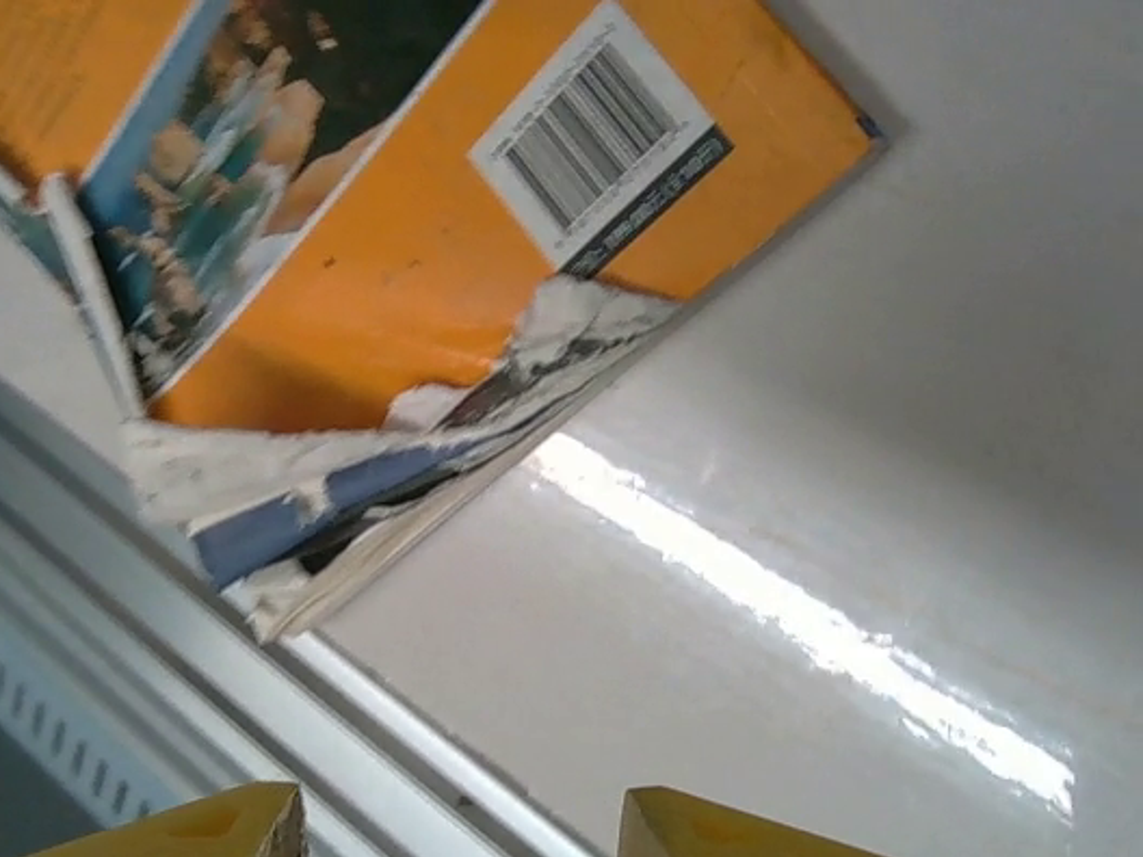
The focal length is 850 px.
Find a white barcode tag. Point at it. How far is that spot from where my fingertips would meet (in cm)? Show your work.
Where the fingertips would meet: pixel (462, 823), depth ≈ 9.4 cm
White barcode tag: pixel (607, 139), depth ≈ 14.9 cm
Forward = object depth − fingertip depth = 14.9 − 9.4 = 5.5 cm
Right of the fingertips ≈ 2.6 cm
Down from the fingertips ≈ -10.1 cm
Distance = √(forward² + right² + down²) = √(5.5² + 2.6² + (-10.1)²) = 11.8 cm
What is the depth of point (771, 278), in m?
0.145
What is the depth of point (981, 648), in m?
0.144
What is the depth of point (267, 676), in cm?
23.5
